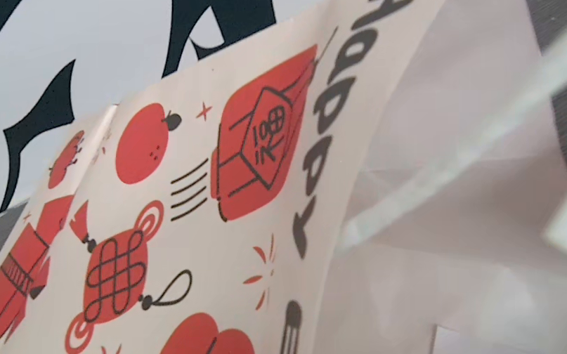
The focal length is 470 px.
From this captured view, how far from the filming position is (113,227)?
18.7 centimetres

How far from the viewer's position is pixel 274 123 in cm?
14.9

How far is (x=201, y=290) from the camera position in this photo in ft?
0.442

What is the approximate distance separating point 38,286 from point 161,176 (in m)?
0.077

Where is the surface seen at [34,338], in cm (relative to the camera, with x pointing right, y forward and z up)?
(-10.2, 18.3, -6.2)

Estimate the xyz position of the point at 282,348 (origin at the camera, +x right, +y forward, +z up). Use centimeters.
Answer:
(0.0, 8.9, -3.2)

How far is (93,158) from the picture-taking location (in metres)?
0.220

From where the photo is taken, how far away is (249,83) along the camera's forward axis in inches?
6.70

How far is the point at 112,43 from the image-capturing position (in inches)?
17.33

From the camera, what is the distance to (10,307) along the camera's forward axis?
20.5 cm

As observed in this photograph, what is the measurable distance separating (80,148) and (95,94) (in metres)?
0.250

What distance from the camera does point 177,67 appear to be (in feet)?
1.561

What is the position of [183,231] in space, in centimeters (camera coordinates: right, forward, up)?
(-3.4, 15.7, -1.8)

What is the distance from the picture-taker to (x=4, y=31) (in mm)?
401

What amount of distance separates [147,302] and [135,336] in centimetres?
1.1
